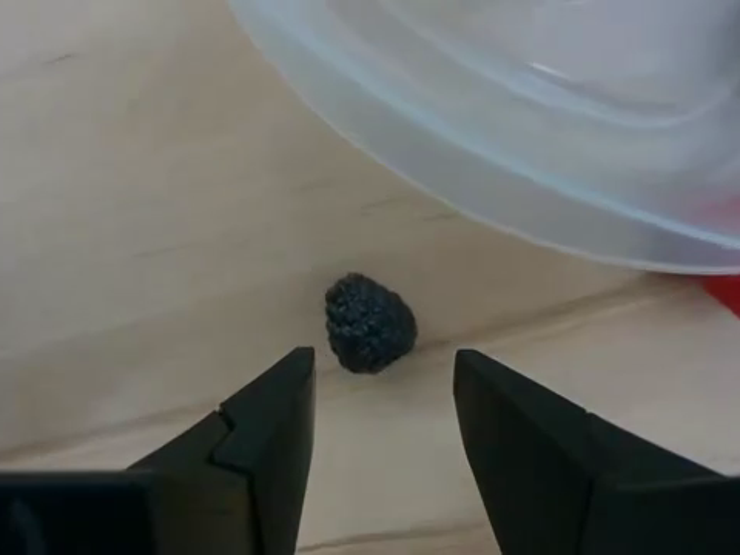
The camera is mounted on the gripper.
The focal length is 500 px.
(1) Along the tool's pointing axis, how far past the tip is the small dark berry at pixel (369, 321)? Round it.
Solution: 3 centimeters.
